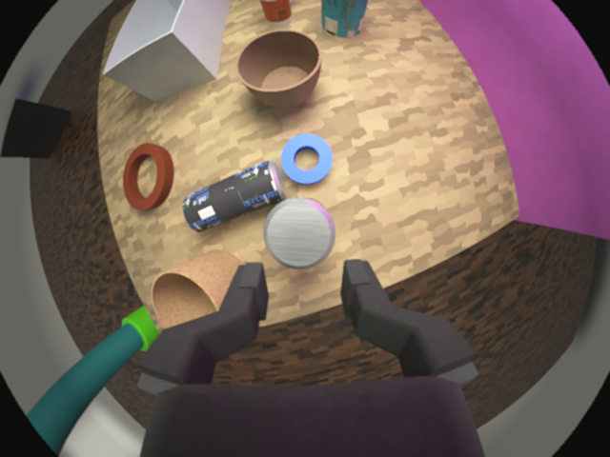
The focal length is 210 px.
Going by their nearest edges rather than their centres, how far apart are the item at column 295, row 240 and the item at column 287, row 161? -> 1.8 cm
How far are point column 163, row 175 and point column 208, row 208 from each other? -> 11.5 cm
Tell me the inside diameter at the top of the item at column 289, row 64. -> 9.4 cm
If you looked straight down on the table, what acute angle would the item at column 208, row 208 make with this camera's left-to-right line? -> 19 deg
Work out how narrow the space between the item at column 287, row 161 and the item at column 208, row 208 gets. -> 0.6 cm
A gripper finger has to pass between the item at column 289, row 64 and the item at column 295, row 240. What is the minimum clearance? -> 11.8 cm
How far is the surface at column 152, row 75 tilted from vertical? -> 0 deg
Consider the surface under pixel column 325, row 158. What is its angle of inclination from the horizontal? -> 0 deg
